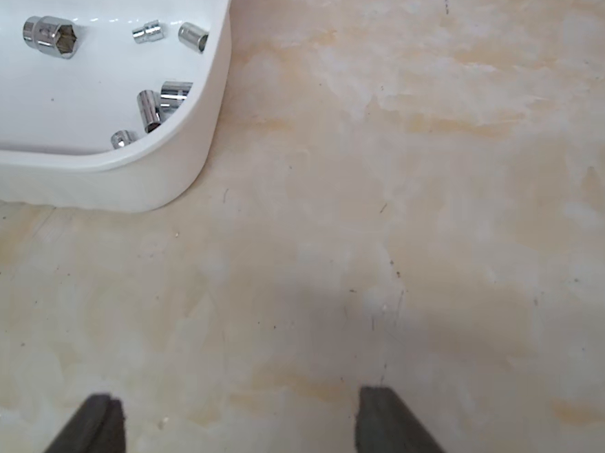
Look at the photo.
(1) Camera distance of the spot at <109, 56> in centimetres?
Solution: 29.0
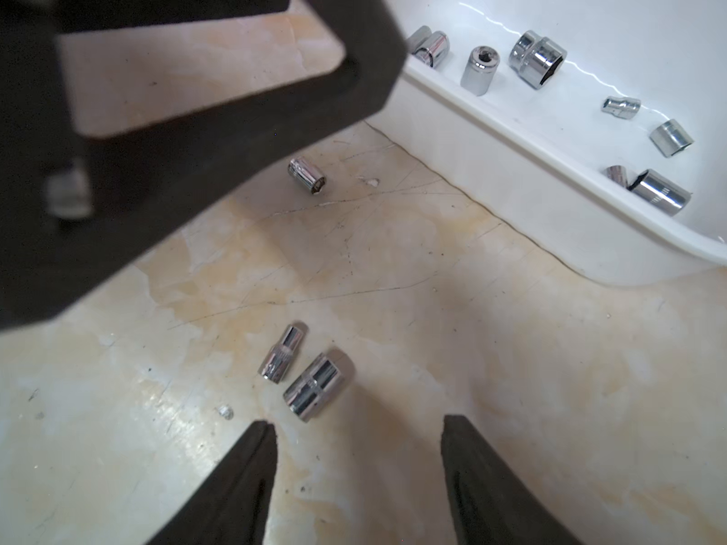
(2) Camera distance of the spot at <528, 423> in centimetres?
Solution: 15.4
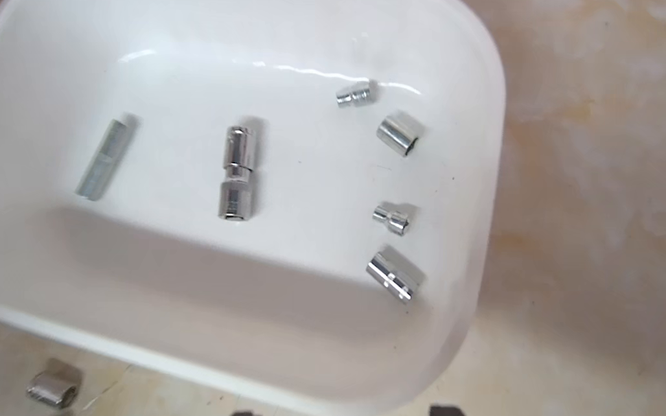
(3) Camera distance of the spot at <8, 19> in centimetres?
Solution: 22.1
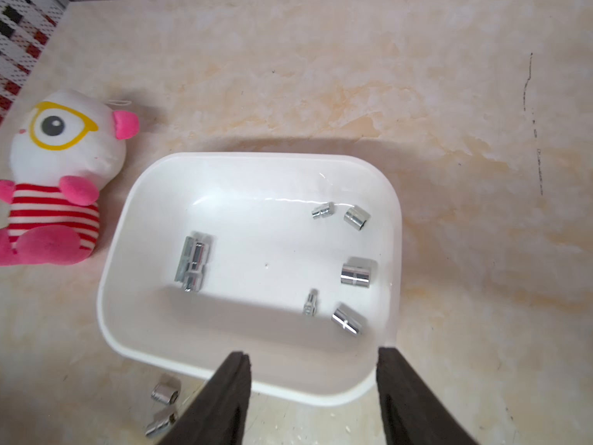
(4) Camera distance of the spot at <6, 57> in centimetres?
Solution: 49.8
